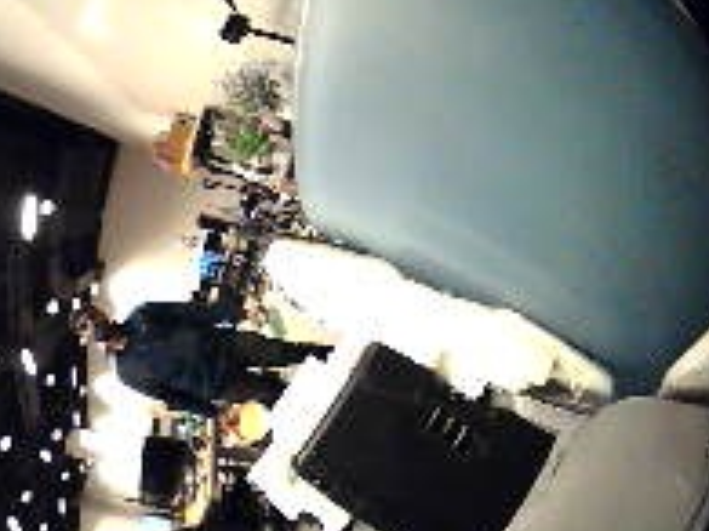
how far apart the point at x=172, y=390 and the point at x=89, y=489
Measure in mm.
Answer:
~7563 millimeters
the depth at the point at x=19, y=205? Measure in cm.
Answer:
~160.1 centimeters
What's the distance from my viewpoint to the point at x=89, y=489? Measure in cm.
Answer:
~342.0 centimeters
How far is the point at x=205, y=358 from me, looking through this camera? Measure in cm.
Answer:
~119.4 centimeters
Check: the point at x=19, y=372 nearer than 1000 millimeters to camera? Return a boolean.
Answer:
false
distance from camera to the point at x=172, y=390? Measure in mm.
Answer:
~1106 millimeters
